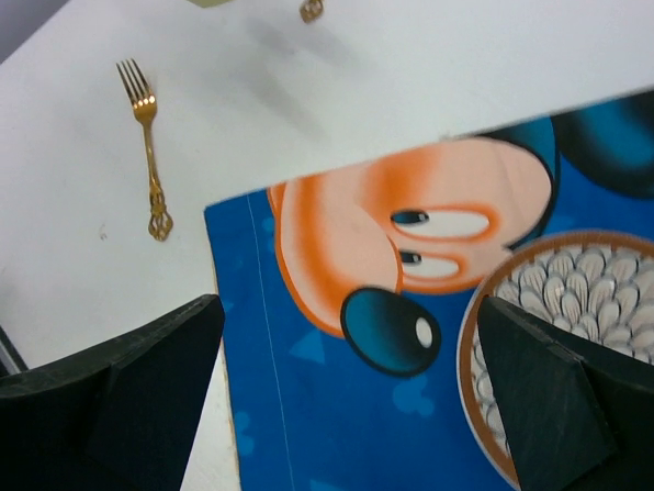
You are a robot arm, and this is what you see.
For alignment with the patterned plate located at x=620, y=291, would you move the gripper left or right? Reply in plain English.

Horizontally, the patterned plate located at x=620, y=291 is offset from the gripper to the right.

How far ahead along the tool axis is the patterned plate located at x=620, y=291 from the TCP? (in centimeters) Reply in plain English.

The axial distance from the jaws to the patterned plate located at x=620, y=291 is 11.2 cm.

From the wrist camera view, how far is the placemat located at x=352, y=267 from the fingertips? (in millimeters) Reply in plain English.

The placemat located at x=352, y=267 lies roughly 236 mm from the fingertips.

